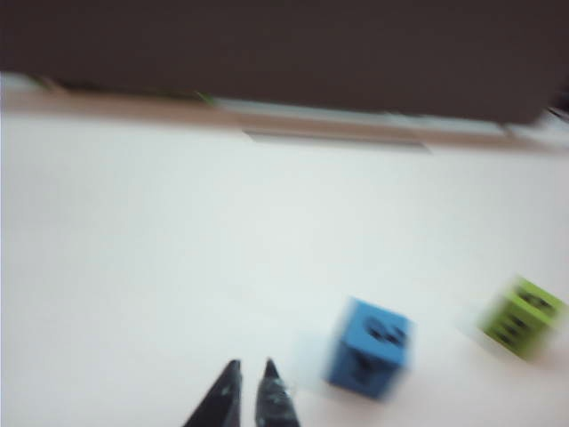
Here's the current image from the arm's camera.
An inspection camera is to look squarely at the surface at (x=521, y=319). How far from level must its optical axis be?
3°
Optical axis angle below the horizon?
32°
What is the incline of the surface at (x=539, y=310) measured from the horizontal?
9°
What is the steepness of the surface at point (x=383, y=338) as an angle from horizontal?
5°
